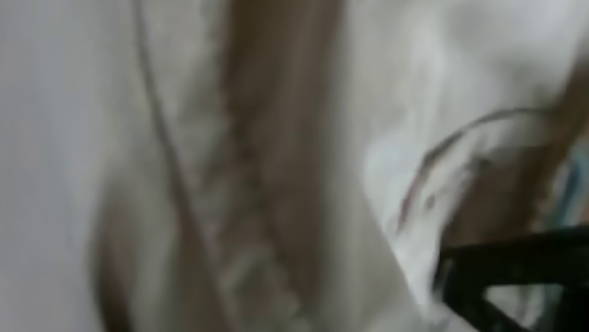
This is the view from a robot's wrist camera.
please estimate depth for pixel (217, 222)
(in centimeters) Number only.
11.0
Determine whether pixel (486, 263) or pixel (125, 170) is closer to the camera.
pixel (125, 170)
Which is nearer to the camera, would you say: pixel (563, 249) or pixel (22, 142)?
pixel (22, 142)
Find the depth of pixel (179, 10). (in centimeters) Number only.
9.3
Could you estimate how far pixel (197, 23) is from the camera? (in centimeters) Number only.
9.6
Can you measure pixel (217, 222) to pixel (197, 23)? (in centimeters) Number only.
3.9
